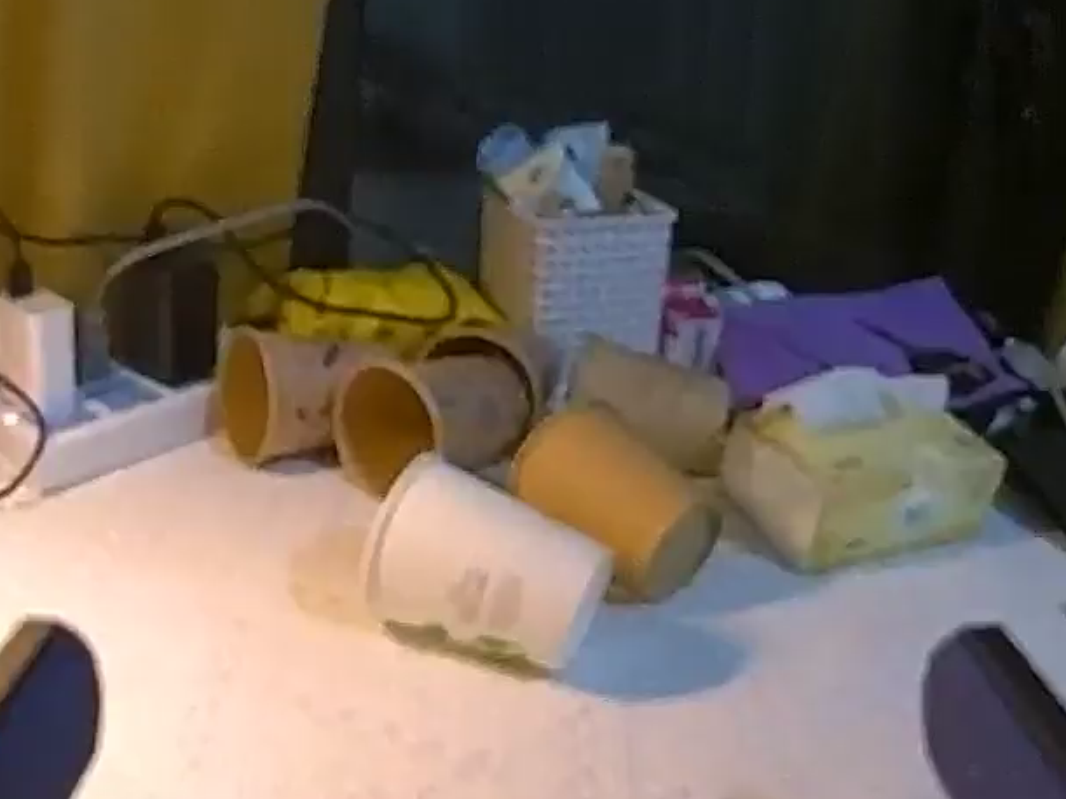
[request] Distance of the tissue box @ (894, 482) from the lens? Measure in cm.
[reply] The camera is 49.1 cm from the tissue box @ (894, 482).
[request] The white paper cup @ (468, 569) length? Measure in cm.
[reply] Around 9.1 cm long.
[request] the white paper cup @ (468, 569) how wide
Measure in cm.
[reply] Close to 6.2 cm.
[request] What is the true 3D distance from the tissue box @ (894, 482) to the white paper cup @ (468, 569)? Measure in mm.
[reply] It's about 225 mm.
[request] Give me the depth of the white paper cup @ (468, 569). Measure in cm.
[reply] 39.6 cm, roughly.
